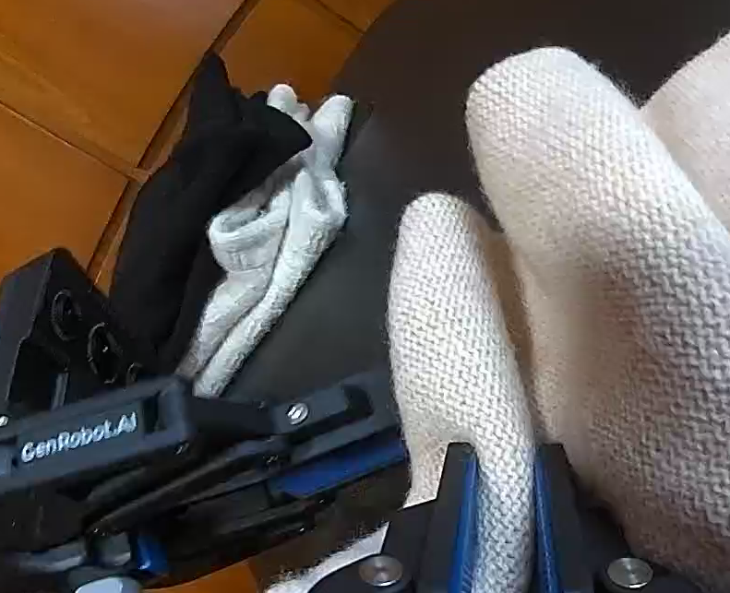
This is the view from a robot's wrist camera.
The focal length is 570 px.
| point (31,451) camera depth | 12.8 centimeters |
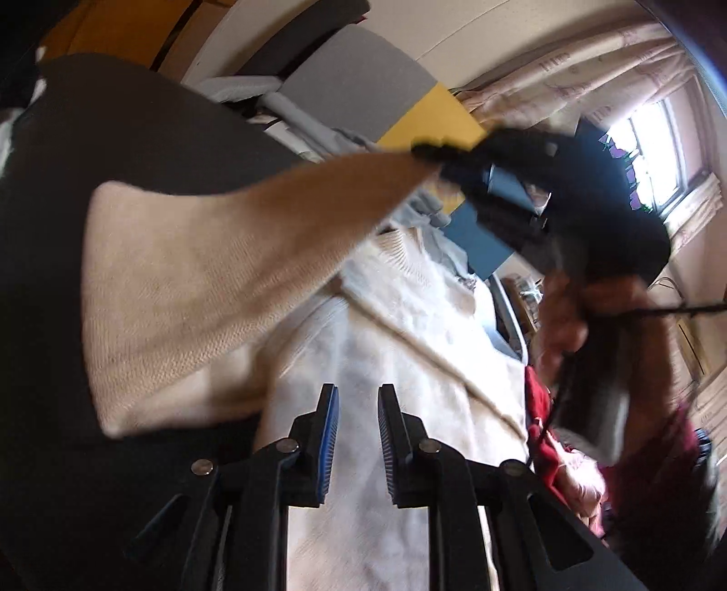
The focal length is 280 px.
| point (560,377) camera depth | 10.1 centimeters |
